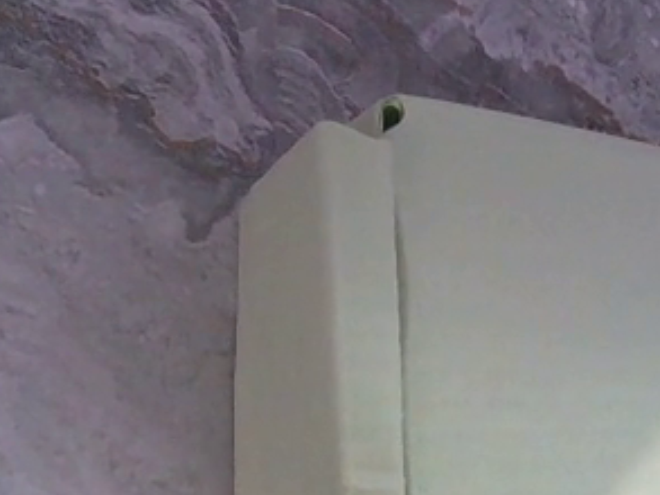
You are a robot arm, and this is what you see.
How far into the scene is point 298,93, counting from the camera? Answer in a sentence. -> Its depth is about 0.145m.
Depth reading at point 37,478? Answer in a sentence. -> That's 0.113m.
distance from camera to point 325,442? Tell me briefly. -> 0.106m, roughly.
